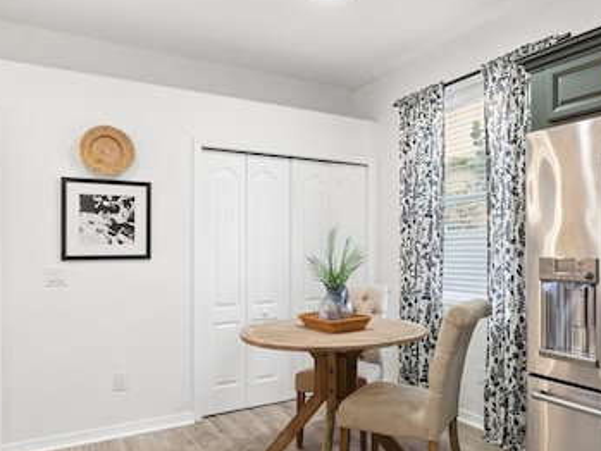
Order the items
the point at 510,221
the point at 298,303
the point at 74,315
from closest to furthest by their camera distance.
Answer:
the point at 510,221 → the point at 74,315 → the point at 298,303

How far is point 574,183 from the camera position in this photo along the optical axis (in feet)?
6.94

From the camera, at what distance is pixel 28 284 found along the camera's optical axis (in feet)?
11.9

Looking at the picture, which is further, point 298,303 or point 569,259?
point 298,303

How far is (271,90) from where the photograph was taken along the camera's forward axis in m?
4.92

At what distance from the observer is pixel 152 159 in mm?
3992

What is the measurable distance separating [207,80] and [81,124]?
1.21 meters

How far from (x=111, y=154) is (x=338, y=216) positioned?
6.05 feet

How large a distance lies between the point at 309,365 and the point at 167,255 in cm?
151

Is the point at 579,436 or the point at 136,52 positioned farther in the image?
the point at 136,52

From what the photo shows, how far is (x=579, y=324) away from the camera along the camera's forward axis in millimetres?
2074

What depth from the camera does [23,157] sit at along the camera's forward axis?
365cm

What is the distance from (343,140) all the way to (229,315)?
1.77 m

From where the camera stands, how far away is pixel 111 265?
386 cm

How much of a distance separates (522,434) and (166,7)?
349cm

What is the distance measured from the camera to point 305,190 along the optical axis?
4.58 meters

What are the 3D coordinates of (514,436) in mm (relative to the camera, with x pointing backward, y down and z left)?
(-3094, 1295, -1311)

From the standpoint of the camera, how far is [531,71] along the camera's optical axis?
2.51 metres

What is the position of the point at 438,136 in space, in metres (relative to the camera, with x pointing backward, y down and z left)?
(-3.93, -0.66, -1.04)

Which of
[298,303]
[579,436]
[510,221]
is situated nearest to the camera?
[579,436]

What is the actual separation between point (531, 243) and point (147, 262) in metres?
2.69

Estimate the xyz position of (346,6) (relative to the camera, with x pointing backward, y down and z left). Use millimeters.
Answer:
(-3461, -1398, -313)

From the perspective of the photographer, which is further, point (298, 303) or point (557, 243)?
point (298, 303)
